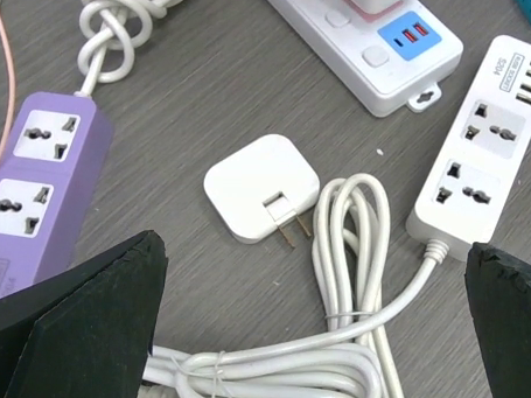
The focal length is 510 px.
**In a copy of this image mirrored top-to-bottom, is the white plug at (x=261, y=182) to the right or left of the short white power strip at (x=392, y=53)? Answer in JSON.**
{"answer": "left"}

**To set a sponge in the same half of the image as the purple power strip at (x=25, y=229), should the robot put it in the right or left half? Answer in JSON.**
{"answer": "left"}

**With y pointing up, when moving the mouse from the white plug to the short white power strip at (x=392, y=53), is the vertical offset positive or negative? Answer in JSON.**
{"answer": "positive"}

